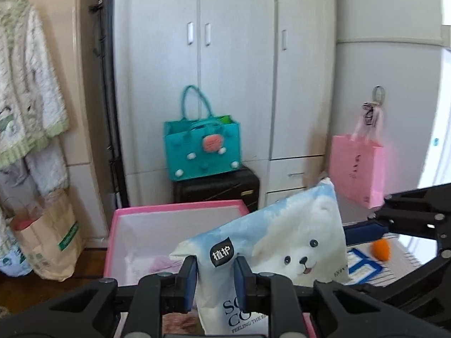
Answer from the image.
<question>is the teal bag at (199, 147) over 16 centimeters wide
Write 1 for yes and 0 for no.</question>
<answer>1</answer>
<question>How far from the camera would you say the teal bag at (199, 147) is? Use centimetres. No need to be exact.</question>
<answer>99 centimeters</answer>
